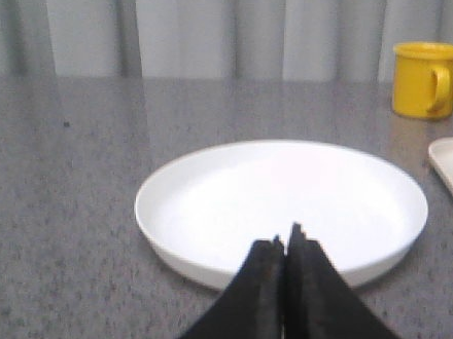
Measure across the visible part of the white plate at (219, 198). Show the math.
Physical span ≈ 17.4 cm
Edges: (136, 215), (426, 211)
Span in pixels = √((426 - 136)² + (215 - 211)²) = 290 px
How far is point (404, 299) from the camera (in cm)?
26.0
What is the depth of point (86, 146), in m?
0.462
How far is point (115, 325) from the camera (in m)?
0.240
